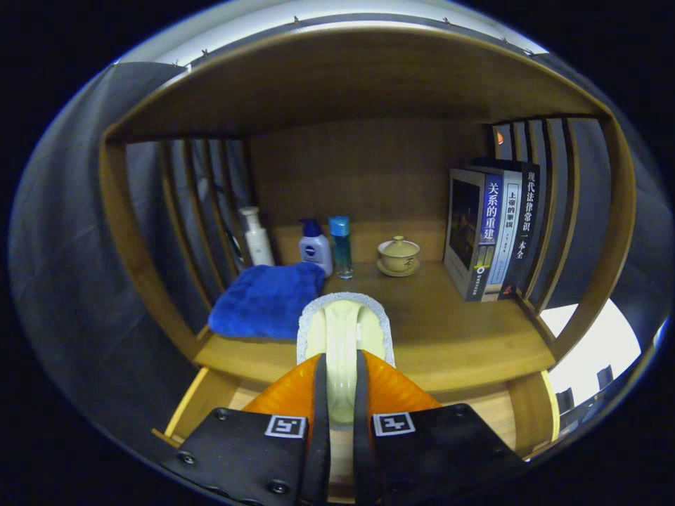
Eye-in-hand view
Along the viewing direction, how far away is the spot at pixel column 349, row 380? Looks like 109 millimetres.
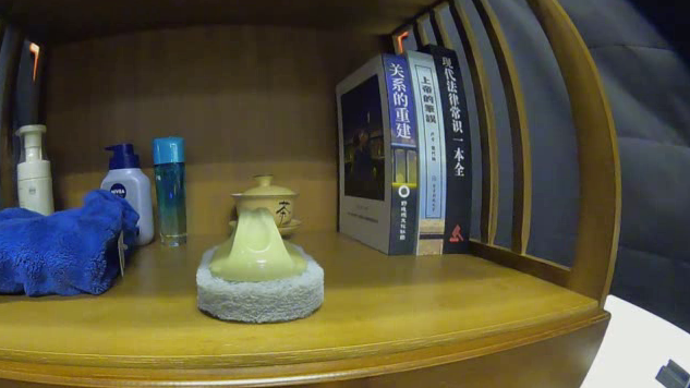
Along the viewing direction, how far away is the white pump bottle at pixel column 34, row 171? Looks like 306 millimetres.
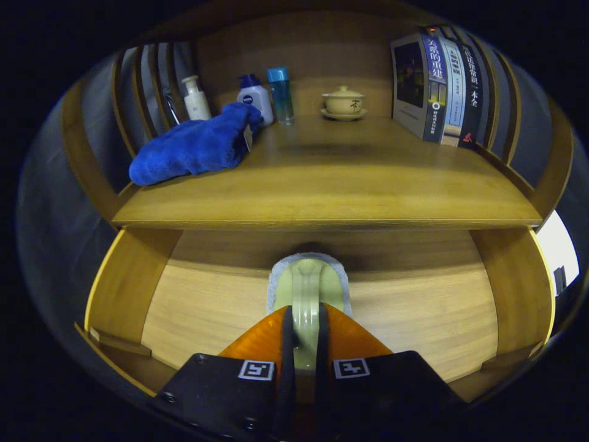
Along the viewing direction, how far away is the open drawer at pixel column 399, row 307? Looks like 188 millimetres.
